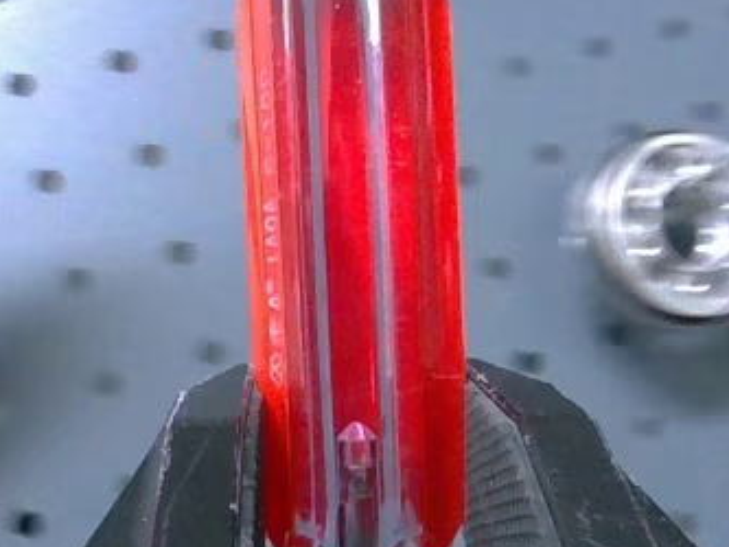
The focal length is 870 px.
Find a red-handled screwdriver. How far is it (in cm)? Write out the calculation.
Pixel: (344, 16)
Edges: (261, 390), (462, 381)
Size in the image = √((462 - 261)² + (390 - 381)²) = 201 px
Physical size ≈ 2.1 cm
Distance from the camera = focal length · physical size / size in the image = 870 · 2.1 / 201 = 9.1 cm
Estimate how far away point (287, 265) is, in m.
0.089
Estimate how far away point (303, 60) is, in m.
0.088
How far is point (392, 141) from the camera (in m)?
0.087
